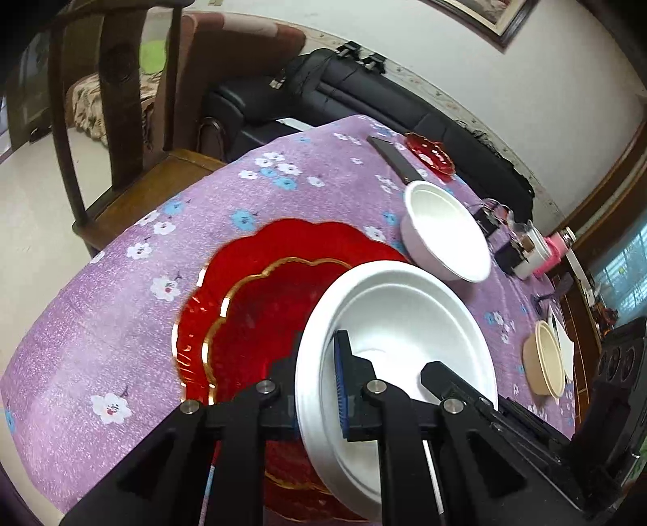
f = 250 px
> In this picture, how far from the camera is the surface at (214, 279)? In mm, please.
132 mm
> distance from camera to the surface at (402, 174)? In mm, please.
424 mm
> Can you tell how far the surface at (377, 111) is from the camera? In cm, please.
119.8 cm
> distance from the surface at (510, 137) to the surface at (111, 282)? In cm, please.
197.7 cm
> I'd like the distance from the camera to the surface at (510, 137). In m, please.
1.140 m
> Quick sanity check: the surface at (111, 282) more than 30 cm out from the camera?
no
